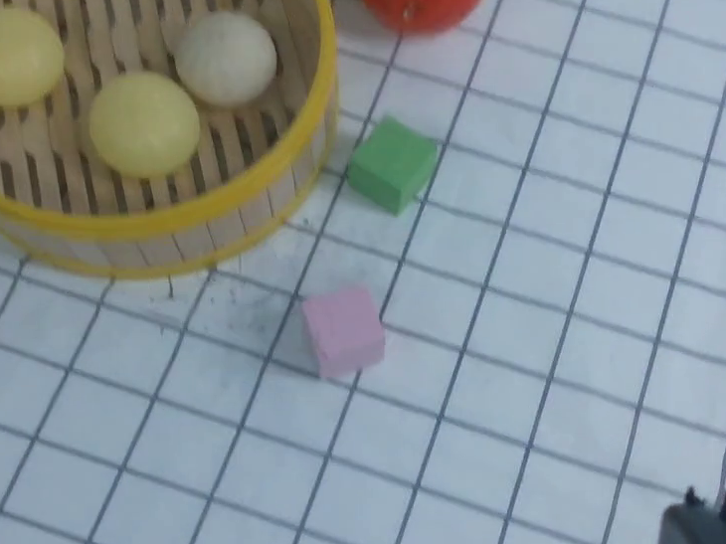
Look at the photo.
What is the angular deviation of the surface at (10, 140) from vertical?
87 deg
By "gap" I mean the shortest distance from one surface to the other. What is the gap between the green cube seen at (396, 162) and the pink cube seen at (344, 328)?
0.06 metres
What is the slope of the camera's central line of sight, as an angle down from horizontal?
66 deg
